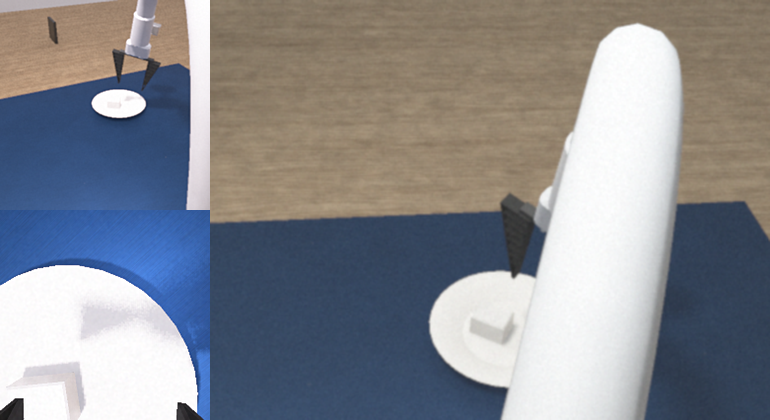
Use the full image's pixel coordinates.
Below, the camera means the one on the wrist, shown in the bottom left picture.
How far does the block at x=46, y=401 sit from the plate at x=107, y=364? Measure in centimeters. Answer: 4.2 cm
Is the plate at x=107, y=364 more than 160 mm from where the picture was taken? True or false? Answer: true
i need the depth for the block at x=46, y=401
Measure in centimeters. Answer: 18.8 cm
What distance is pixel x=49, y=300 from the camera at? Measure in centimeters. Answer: 20.1 cm
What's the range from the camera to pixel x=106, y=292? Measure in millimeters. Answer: 192 mm
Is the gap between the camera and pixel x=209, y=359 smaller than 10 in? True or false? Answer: true
